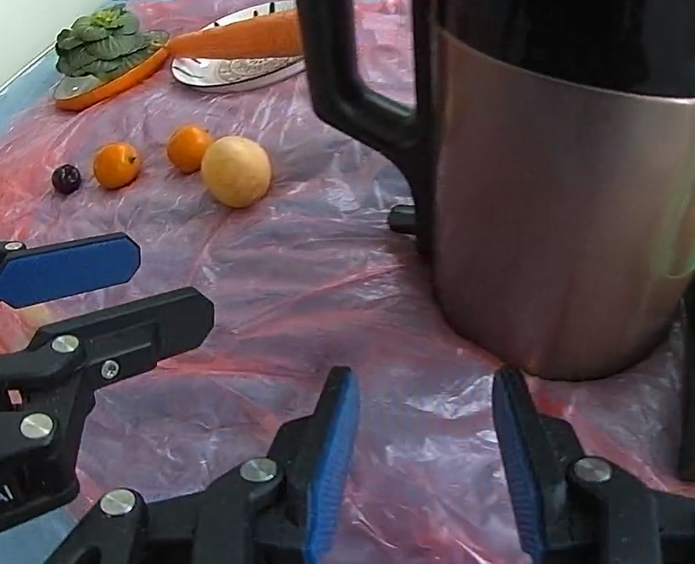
Comparing the surface at (372,519) with the surface at (343,357), the nearer to the camera is the surface at (372,519).
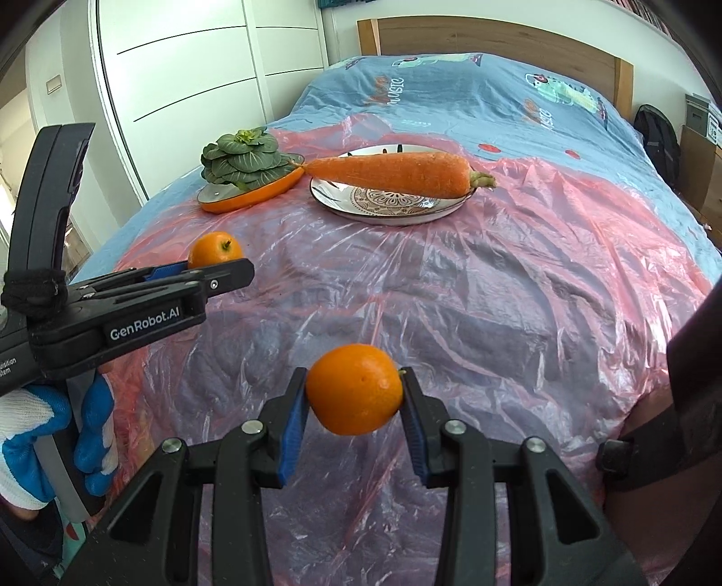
Comparing the surface at (136,246) with the surface at (209,192), the nearer to the camera is the surface at (136,246).
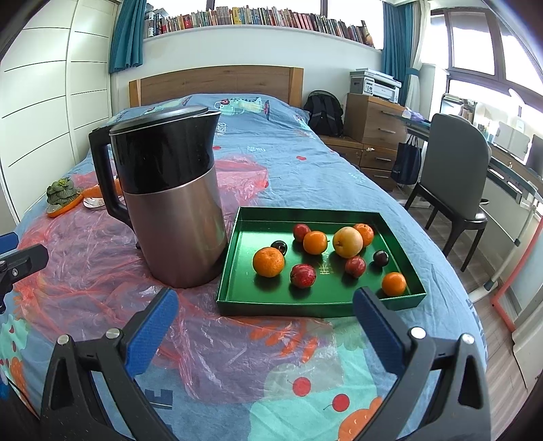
Comparing the surface at (377,209) with the surface at (169,317), the nearer to the camera is the surface at (169,317).
